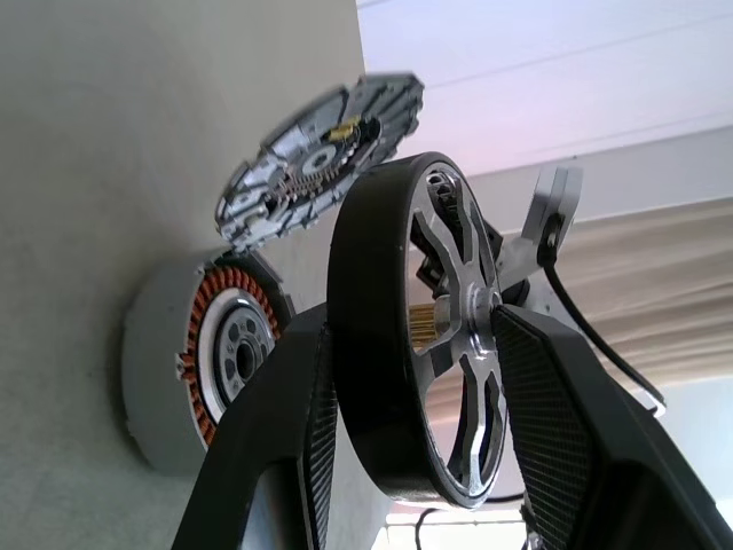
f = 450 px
Q: What is the distance between the camera and the spoked rotor at (446,345)? (in cm) Digits only.
A: 10.5
Q: Assess if the spot at pixel (140,146) is at a larger distance from the camera than the spot at pixel (436,178). Yes or no?
A: Yes
Q: Depth to the spot at pixel (75,355), please. (in cm) Digits only.
A: 13.7
Q: Estimate how far from the lens the spot at pixel (167,45) is. (in cm) Digits only.
A: 20.6
Q: Estimate the distance from the camera to the spot at pixel (143,462). (in cm) Digits only.
A: 15.8
Q: How far does the camera sit from the spot at pixel (73,449)? (in cm) Digits only.
A: 13.2
Q: How far is the spot at pixel (471,266) from me, looking through this camera? (in cm) Digits only.
A: 12.6
